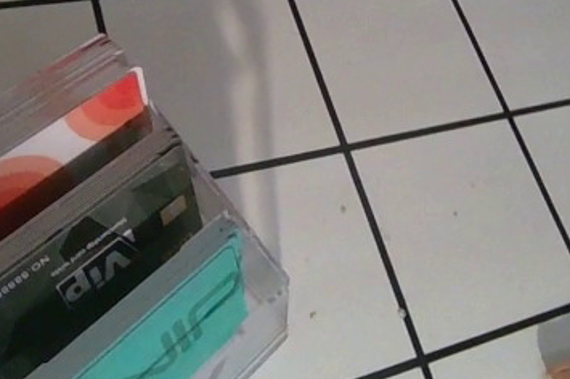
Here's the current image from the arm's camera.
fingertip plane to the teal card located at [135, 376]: 8 centimetres
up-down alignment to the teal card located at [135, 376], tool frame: down: 9 centimetres
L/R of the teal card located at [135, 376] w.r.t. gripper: left
